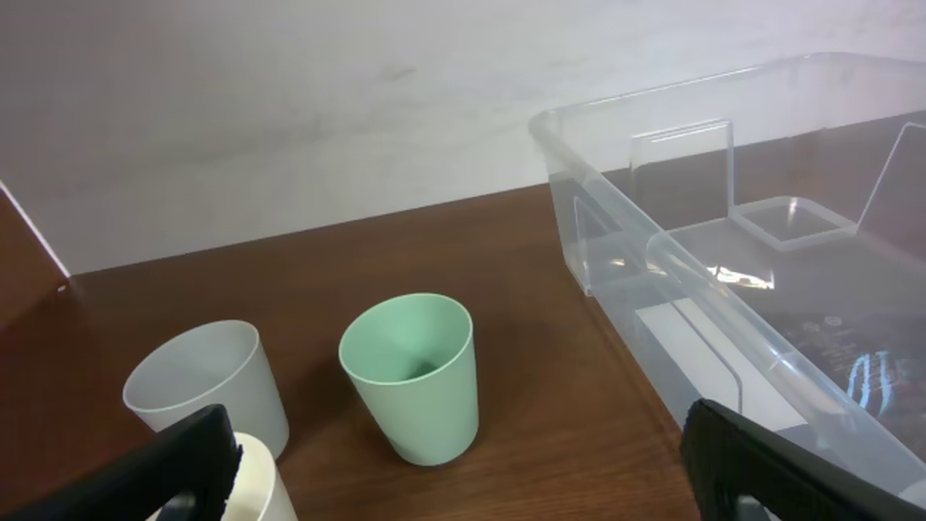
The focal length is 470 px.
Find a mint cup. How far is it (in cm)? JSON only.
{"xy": [407, 355], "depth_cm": 31.2}
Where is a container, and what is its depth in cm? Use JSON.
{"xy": [738, 178], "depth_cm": 44.4}
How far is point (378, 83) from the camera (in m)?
0.547
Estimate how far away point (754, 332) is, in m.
0.155
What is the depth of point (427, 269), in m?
0.488
